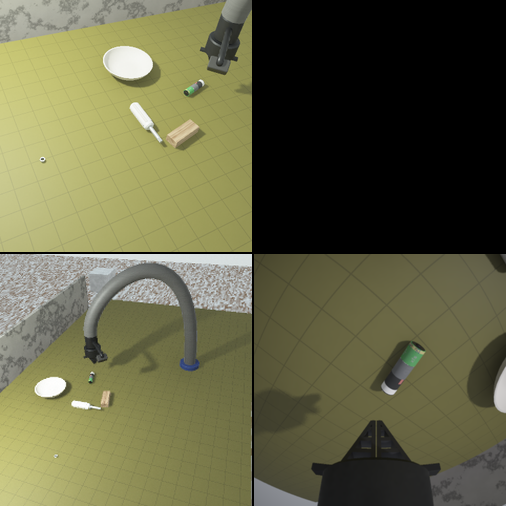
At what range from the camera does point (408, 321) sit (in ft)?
0.520

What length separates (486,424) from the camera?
0.879 feet

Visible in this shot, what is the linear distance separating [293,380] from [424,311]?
180 millimetres

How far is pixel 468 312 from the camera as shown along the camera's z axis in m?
0.150

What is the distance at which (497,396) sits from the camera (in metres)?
0.199

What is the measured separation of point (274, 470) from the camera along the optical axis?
0.421 metres

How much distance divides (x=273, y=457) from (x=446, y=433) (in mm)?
432

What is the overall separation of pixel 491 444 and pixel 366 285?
16.28 inches

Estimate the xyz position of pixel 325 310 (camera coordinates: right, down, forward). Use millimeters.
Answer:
(-53, -69, 149)

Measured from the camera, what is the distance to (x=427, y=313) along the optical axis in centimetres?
15.2

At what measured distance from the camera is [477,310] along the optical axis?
0.148m

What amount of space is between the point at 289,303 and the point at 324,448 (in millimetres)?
273

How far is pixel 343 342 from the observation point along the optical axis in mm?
171

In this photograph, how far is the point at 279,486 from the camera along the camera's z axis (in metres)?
0.565

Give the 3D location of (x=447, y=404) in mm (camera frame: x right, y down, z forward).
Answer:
(99, 35, 228)

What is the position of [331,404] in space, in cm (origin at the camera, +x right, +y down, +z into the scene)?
(-6.8, 3.4, 22.5)

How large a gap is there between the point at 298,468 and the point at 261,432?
0.175 m
